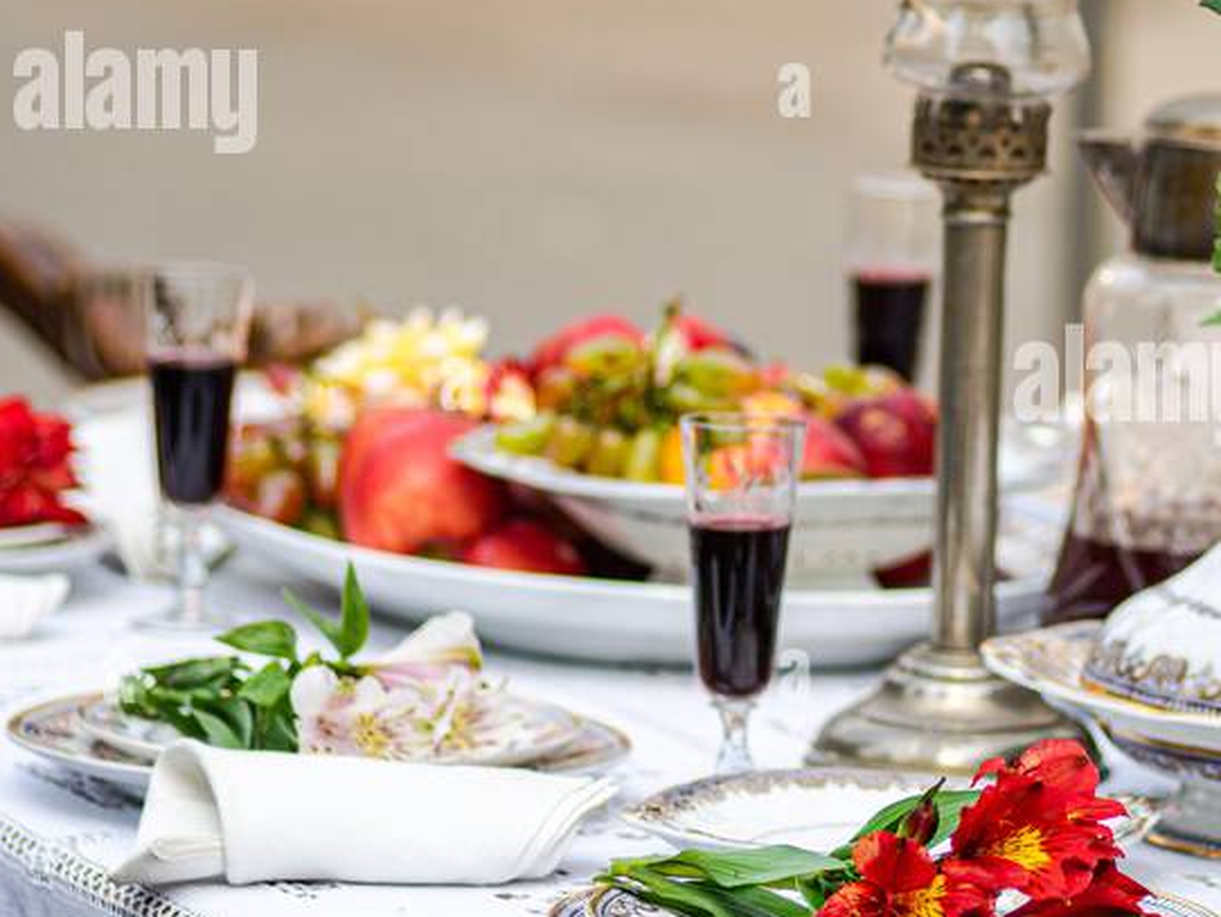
- I'd like the distance from the camera to the red flower arrangement on plate at <922, 875>. Roughly is fine. Reply in plain English.
- Roughly 1.9 m.
